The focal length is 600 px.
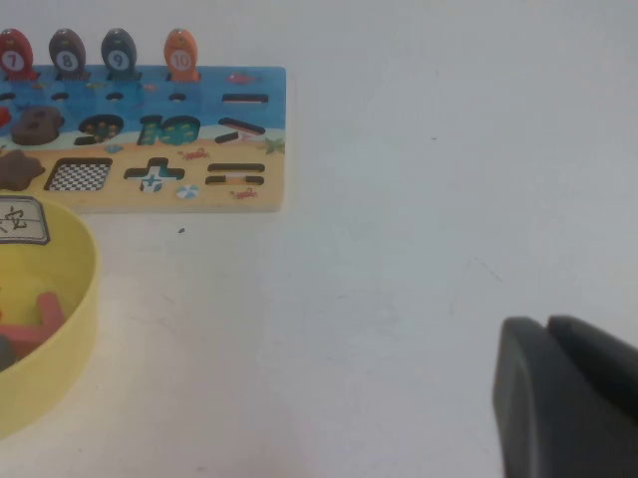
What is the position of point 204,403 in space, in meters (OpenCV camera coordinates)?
(-0.045, 0.067, 0.254)

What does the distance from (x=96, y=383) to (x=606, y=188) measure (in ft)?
0.994

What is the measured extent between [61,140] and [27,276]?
0.134 meters

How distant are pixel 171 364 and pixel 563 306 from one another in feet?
0.614

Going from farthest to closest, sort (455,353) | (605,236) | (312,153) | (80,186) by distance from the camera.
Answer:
(312,153), (80,186), (605,236), (455,353)

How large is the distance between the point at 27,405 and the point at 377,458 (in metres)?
0.134

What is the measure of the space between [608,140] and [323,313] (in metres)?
0.244

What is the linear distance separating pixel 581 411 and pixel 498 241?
0.257 m

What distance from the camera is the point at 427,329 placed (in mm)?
283

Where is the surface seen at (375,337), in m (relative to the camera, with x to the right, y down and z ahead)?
(0.030, 0.043, 0.280)

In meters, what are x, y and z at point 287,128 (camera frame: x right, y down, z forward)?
(-0.016, -0.081, 0.416)

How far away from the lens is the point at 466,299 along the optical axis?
29.7 centimetres

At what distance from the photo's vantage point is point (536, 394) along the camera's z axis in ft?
0.288

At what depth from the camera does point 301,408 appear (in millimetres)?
251

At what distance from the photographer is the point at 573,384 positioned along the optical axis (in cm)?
8.8

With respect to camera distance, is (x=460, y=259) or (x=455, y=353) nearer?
(x=455, y=353)

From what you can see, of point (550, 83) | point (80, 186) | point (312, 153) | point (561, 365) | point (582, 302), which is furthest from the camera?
point (550, 83)

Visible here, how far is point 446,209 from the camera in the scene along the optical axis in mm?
349

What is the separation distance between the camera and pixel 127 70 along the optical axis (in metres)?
0.460

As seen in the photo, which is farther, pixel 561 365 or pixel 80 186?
pixel 80 186

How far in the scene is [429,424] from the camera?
0.807 ft

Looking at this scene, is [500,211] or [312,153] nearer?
[500,211]

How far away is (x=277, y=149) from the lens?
15.47 inches
